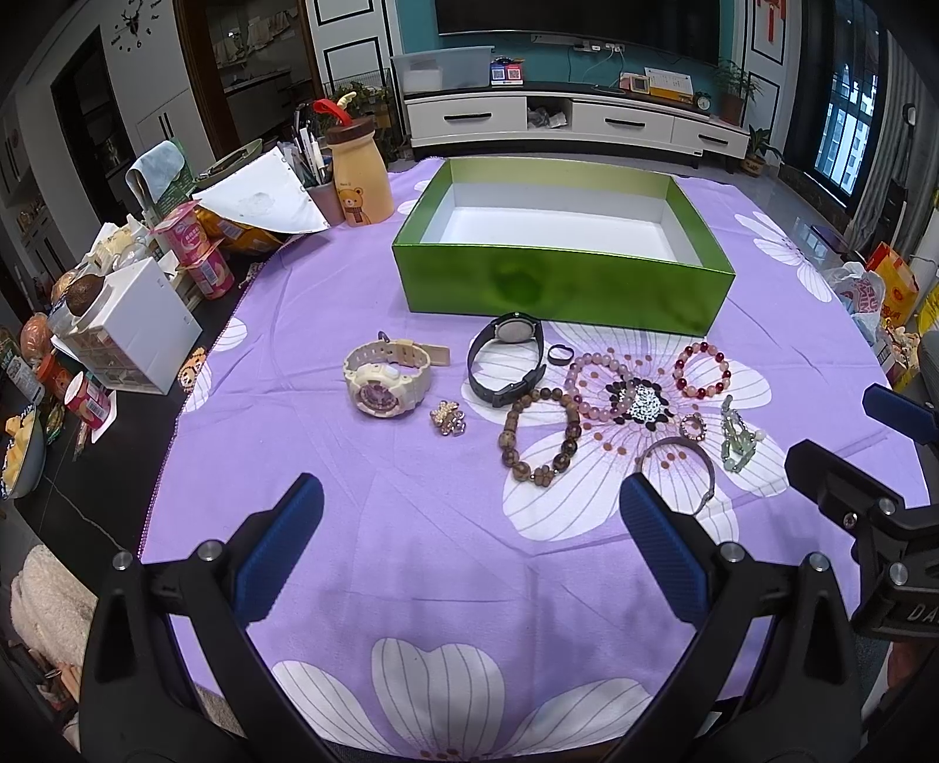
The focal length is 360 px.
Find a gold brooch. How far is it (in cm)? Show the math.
Pixel: (448, 418)
Opposite edges: (439, 403), (457, 435)
Span in the image = √((457 - 439)² + (435 - 403)²) = 37 px
Real span ≈ 2.5 cm
Distance from the camera = focal length × real span / span in the image = 360 × 2.5 / 37 = 24.3 cm
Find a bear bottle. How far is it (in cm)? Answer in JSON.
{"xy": [358, 178], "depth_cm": 38.5}
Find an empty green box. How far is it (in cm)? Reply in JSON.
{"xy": [564, 287], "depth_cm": 26.9}
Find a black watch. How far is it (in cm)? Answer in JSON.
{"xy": [508, 357], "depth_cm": 28.2}
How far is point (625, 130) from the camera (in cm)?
148.6
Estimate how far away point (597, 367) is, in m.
0.270
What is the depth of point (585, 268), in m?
0.250
